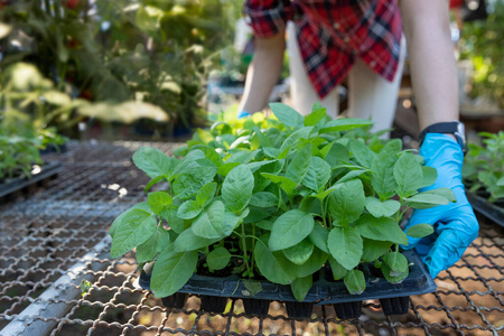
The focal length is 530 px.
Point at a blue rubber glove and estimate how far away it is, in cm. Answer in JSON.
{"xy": [448, 215], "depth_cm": 62.2}
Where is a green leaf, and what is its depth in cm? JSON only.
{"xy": [381, 230], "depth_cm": 51.0}
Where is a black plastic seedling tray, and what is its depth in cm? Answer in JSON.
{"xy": [316, 292], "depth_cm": 52.0}
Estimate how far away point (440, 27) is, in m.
0.774
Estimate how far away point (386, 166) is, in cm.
57.8
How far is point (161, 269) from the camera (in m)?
0.519
